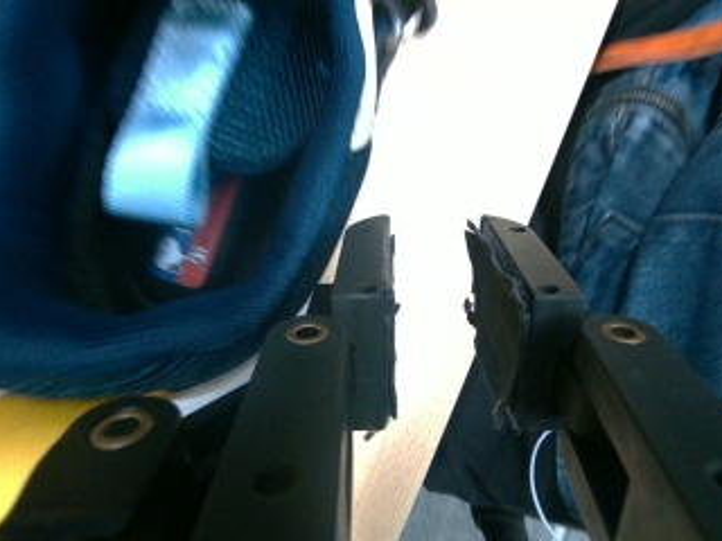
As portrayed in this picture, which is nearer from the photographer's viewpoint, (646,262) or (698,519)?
(698,519)

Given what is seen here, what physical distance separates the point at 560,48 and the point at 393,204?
10.0 centimetres

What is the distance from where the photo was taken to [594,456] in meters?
0.074

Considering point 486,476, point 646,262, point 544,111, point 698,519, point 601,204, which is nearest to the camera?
point 698,519

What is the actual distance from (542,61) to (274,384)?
19.0 centimetres

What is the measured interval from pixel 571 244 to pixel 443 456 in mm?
146

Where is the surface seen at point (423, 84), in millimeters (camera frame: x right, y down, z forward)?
(25, -73, 190)

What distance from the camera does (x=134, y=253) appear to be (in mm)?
174

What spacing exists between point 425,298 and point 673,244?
13.0cm

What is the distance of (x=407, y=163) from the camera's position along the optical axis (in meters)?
0.190

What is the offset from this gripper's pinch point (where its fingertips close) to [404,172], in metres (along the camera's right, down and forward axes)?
(0.004, -0.033, 0.083)

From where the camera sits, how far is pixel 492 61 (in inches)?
7.68

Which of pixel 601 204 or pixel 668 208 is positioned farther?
pixel 601 204

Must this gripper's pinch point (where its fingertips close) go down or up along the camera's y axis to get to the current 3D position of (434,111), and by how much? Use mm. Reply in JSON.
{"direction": "up", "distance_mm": 58}

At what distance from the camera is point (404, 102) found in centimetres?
18.9

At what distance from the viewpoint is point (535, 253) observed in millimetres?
92

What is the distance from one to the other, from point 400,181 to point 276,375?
134mm

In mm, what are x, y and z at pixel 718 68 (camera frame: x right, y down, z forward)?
(186, -105, 238)

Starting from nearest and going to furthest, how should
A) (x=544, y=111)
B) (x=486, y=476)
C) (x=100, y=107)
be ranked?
(x=100, y=107) < (x=544, y=111) < (x=486, y=476)

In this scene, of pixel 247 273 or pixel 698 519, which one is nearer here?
pixel 698 519

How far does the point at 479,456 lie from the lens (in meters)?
0.285

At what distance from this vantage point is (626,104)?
257mm

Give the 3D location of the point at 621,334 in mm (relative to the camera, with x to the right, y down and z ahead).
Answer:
(40, 10, 73)

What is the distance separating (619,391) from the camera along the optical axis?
0.196 ft

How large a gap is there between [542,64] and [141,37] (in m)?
0.153

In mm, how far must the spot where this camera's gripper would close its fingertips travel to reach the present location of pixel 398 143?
93

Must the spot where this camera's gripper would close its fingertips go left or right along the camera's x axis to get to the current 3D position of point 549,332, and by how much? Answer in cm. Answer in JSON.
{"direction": "right", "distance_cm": 1.8}
